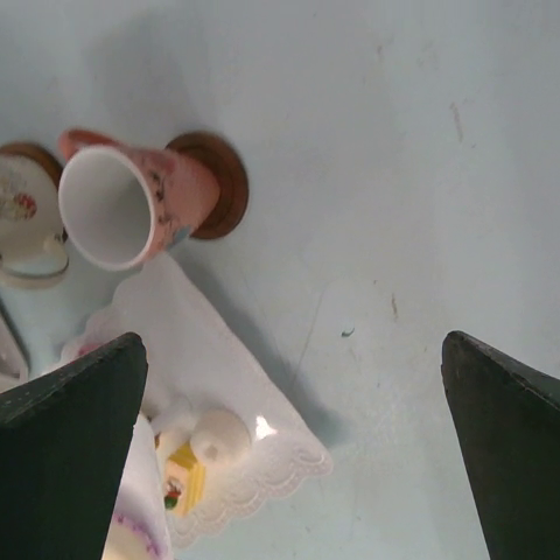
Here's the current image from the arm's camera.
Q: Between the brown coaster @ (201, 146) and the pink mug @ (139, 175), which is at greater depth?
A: brown coaster
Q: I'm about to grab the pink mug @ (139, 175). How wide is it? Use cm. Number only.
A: 9.8
